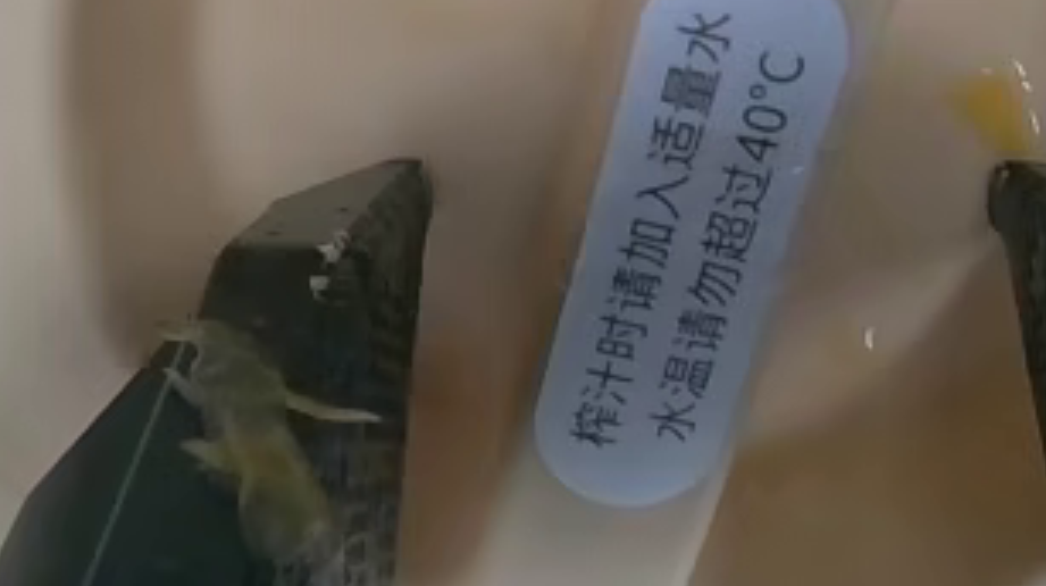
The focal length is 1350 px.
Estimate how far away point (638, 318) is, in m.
0.088
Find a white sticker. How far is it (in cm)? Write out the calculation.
Position in the image: (741, 45)
Endpoints: (594, 201), (784, 254)
Apparent span = √((784 − 594)² + (254 − 201)²) = 197 px
Actual span ≈ 1.3 cm
Distance = focal length × actual span / apparent span = 1350 × 1.3 / 197 = 8.9 cm
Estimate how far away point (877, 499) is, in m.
0.106
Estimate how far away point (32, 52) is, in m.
0.089
